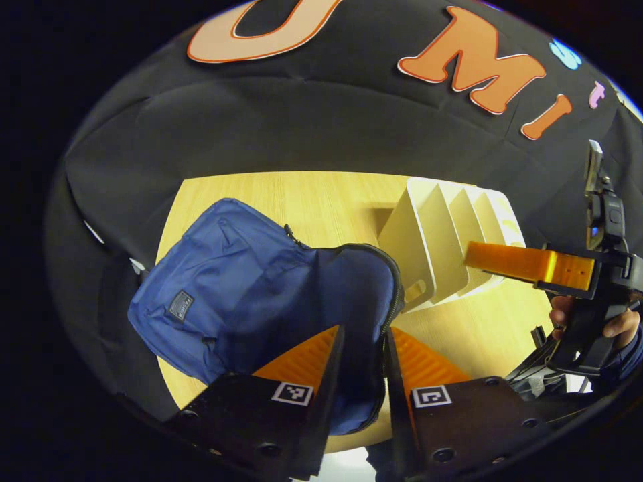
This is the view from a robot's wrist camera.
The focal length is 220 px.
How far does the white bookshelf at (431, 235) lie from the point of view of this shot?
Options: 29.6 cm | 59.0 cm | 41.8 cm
41.8 cm
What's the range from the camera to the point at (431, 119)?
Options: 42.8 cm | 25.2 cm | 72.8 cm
42.8 cm
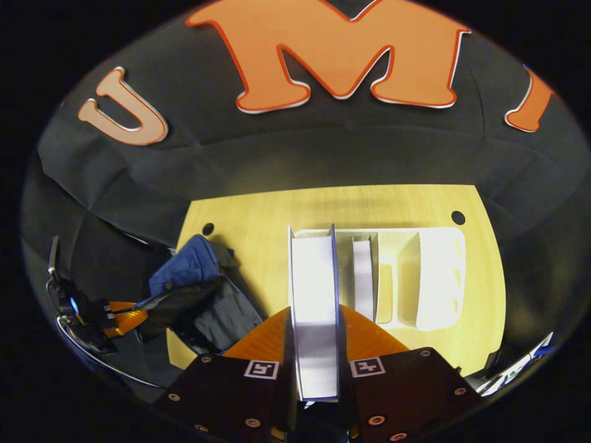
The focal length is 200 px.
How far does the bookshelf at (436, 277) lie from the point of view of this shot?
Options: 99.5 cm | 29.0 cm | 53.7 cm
29.0 cm
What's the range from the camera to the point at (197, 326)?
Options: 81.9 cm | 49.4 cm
49.4 cm
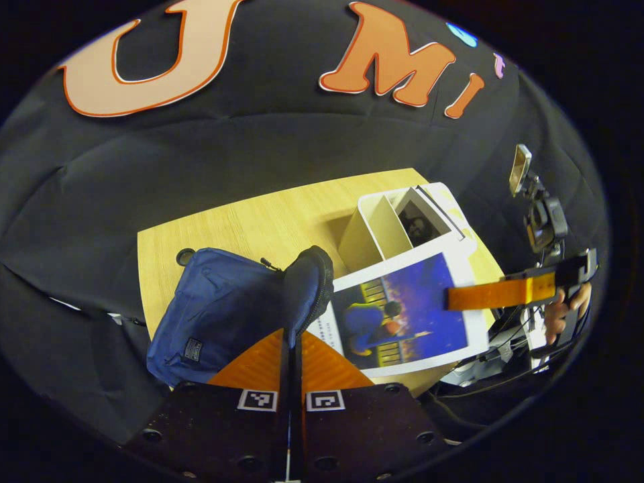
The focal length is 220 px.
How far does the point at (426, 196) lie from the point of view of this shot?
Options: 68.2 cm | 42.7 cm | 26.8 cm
42.7 cm
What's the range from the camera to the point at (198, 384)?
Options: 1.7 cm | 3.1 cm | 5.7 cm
5.7 cm
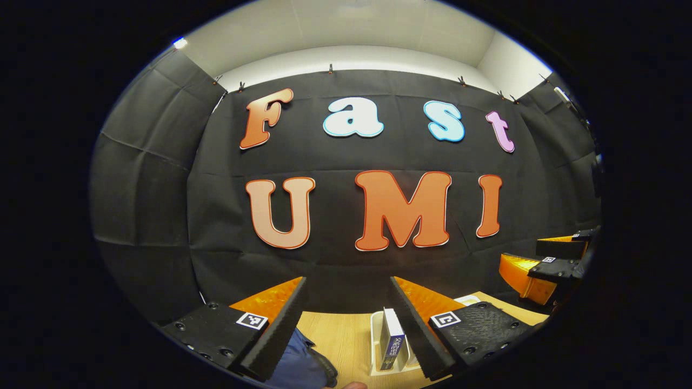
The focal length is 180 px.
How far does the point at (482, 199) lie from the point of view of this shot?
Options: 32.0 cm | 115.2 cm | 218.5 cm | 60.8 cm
60.8 cm
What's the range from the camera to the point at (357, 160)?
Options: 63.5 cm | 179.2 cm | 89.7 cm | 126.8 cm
63.5 cm
